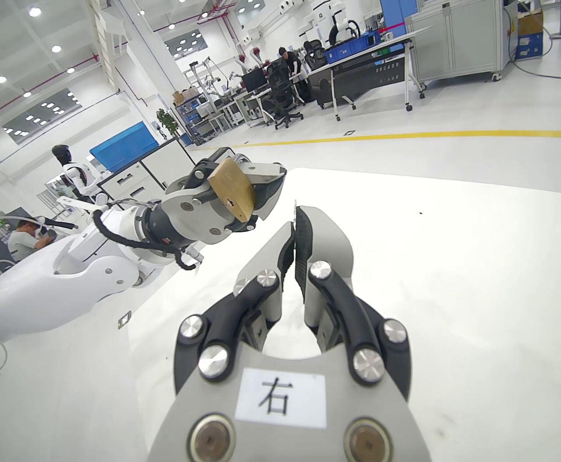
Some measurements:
Along the optical axis, what's the offset from the padlock near (231, 194) to the point at (240, 14)? Measure in m. Answer: 5.61 metres
Answer this for the image: the point at (211, 57) closer to the camera than the point at (432, 166)? Answer yes or no. Answer: no
Quick one: depth of the point at (103, 72)? Measure in m. Answer: 5.12 metres
Range to the point at (313, 192)? Measure in m. Answer: 0.51 metres
